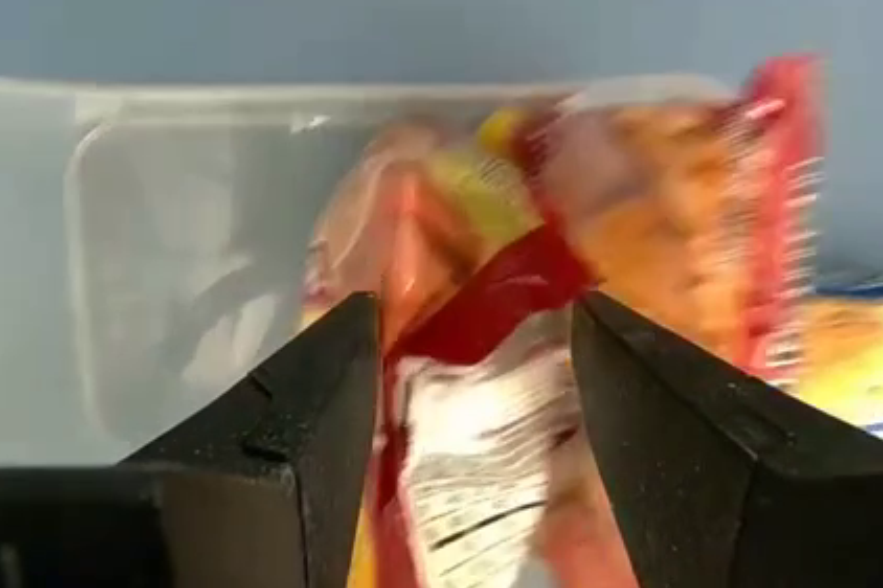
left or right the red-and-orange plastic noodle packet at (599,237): right
